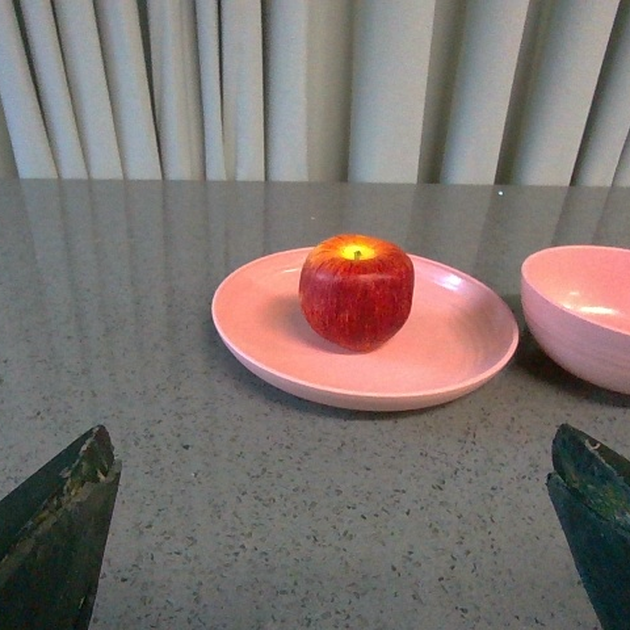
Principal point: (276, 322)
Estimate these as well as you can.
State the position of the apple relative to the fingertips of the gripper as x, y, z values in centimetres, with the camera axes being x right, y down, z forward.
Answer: (3.7, -4.6, 19.7)
